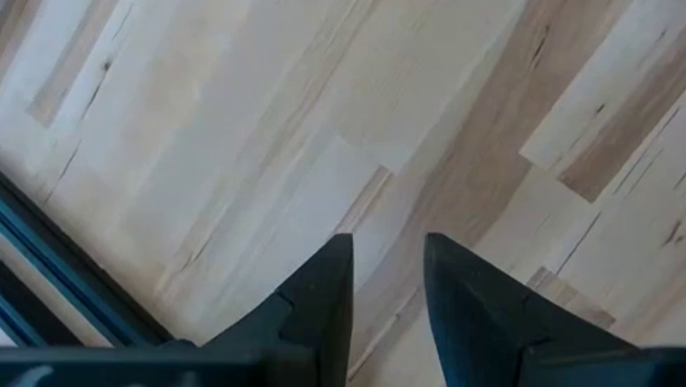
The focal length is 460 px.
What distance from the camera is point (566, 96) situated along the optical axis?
0.227m

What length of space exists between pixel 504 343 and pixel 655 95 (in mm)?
211

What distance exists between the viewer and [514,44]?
9.17 inches

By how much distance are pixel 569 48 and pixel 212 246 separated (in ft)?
0.770

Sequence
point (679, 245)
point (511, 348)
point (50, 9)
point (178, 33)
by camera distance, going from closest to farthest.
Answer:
point (511, 348) → point (679, 245) → point (178, 33) → point (50, 9)

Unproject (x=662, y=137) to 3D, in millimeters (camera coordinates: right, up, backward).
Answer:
(155, 27, -216)

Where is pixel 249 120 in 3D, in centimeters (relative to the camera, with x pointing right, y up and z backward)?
(-5.7, 4.5, -28.0)

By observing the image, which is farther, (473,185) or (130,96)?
(130,96)

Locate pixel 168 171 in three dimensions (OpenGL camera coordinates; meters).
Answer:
(-0.114, 0.014, -0.300)

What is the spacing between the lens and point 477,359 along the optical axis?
0.074 metres

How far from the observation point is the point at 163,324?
0.308m

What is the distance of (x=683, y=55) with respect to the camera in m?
0.211

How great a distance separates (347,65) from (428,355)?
0.169m

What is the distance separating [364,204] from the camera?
0.860 ft

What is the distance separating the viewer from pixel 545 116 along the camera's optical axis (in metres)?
0.231

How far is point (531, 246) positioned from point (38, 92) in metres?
0.345

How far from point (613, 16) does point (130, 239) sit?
1.036 feet

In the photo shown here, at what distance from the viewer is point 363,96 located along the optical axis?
0.847 feet

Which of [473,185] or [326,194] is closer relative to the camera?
[473,185]

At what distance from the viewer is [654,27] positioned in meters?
0.214

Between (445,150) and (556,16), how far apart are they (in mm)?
88

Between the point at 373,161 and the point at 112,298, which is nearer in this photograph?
the point at 373,161

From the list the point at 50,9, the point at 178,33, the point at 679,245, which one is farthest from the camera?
the point at 50,9
